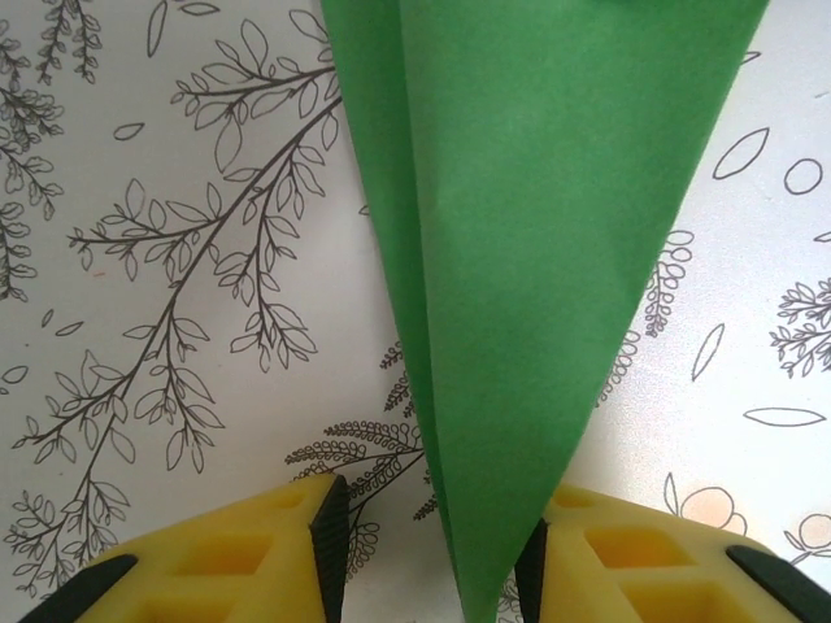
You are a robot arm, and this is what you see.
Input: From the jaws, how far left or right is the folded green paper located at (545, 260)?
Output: Something like 0.7 inches right.
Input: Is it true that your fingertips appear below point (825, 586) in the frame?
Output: No.
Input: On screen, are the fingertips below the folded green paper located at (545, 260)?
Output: Yes.
